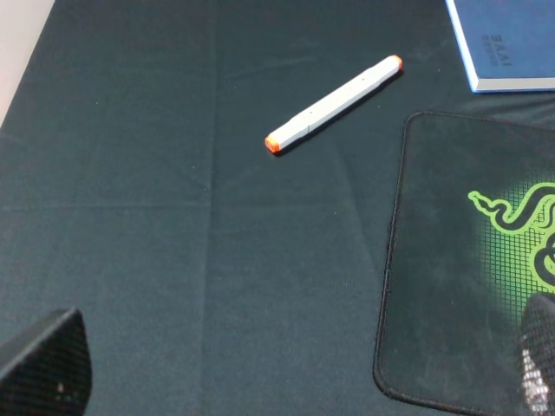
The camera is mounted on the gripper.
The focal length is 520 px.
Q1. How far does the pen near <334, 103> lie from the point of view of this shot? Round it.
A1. 45 cm

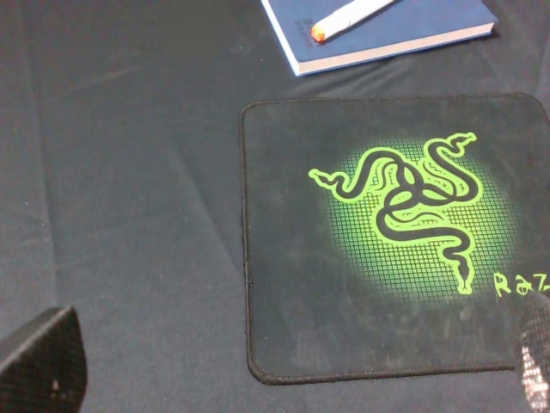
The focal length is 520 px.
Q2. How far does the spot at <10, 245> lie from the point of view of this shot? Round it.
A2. 38 cm

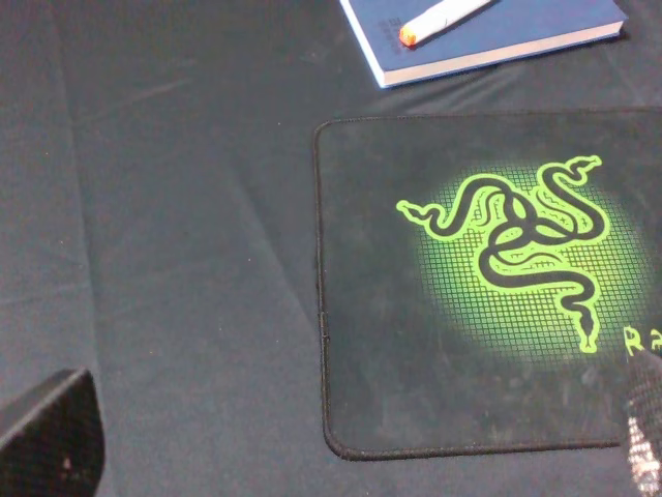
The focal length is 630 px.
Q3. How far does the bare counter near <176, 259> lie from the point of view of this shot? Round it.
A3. 40 cm

